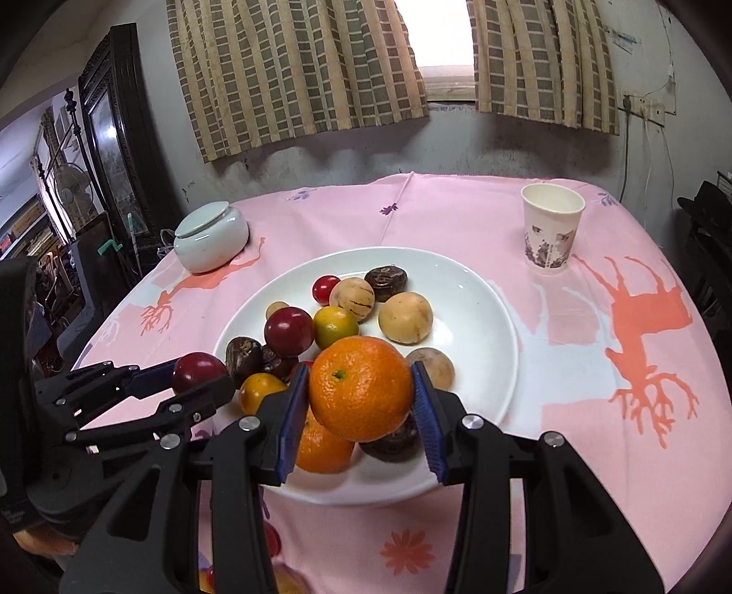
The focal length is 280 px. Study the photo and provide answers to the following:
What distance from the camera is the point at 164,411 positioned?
10.4 centimetres

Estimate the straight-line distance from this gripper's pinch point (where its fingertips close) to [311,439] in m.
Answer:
0.057

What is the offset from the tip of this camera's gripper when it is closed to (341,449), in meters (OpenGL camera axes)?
(-0.014, -0.053, -0.019)

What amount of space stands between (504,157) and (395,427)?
94.5 cm

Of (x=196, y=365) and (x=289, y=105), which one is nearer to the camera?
(x=196, y=365)

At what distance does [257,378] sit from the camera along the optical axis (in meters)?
0.187

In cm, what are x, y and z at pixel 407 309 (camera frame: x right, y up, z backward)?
(3.6, -0.8, -22.2)

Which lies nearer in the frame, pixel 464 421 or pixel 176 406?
pixel 464 421

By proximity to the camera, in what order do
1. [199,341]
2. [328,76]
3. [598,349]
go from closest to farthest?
[598,349], [199,341], [328,76]

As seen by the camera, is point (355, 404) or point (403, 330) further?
point (403, 330)

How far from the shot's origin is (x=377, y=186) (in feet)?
1.641

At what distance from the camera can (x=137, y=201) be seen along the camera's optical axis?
3.340ft

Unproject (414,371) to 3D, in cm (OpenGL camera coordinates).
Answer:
(2.1, -3.0, -11.2)

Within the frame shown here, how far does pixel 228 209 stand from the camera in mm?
413

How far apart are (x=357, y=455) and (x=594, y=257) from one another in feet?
1.095

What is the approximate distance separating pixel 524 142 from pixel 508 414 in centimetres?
88.8

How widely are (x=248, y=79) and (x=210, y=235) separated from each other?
0.806 metres

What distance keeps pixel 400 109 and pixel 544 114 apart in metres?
0.414

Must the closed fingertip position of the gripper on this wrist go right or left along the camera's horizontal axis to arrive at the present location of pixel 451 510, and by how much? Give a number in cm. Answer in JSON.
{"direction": "right", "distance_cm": 5.4}

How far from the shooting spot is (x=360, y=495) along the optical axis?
0.129 metres

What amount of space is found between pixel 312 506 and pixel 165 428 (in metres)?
0.113

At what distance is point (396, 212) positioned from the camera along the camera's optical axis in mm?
400

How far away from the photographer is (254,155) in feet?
3.232

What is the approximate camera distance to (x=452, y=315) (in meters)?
0.242

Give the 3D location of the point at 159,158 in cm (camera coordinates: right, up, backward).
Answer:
(-103.0, 71.2, -101.7)

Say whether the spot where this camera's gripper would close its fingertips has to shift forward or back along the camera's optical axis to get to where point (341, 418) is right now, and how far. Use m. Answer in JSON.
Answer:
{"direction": "back", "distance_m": 0.031}

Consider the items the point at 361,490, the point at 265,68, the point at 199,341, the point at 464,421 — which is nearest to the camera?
the point at 464,421
